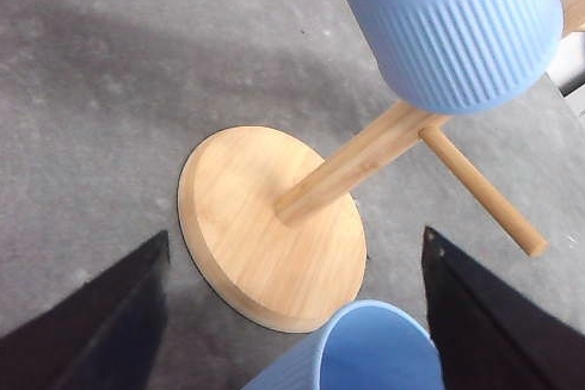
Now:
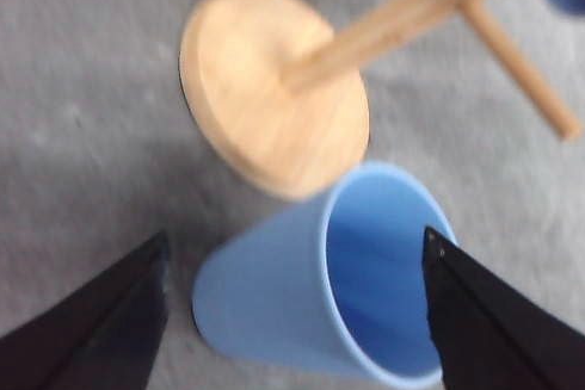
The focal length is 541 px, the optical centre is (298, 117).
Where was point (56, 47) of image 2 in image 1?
[64, 214]
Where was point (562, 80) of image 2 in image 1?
[551, 166]
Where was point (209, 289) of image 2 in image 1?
out of view
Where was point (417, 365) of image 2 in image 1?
out of view
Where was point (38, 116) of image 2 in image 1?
[49, 285]
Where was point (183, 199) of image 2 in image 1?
[189, 349]
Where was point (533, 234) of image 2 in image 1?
hidden
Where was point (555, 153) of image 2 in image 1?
[555, 242]
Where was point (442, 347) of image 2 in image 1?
on the gripper
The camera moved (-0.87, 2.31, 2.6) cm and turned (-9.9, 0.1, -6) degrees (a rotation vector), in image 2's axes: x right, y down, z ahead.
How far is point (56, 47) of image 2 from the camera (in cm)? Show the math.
Match in image 1: (64, 214)
Lens distortion: small
With the camera's turn undone = (64, 214) rotated by (9.9, -0.1, 6) degrees = (62, 95)
Shift in y = 95 − 47 = 48 px
Pixels from centre = 95 − 117 = -22 px
Depth = (focal length × move down − pixels from centre × move ahead) / shift = (541 × 2.31 − (-22) × 2.6) / 48 = (1249.71 − (-57.2)) / 48 = 1306.91 / 48 = 27.2 cm
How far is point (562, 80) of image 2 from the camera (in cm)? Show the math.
Match in image 1: (551, 166)
Lens distortion: small
With the camera's turn undone = (551, 166) rotated by (9.9, -0.1, 6) degrees = (547, 98)
Shift in y = 98 − 80 = 18 px
Pixels from centre = 98 − 117 = -19 px
Depth = (focal length × move down − pixels from centre × move ahead) / shift = (541 × 2.31 − (-19) × 2.6) / 18 = (1249.71 − (-49.4)) / 18 = 1299.11 / 18 = 72.2 cm
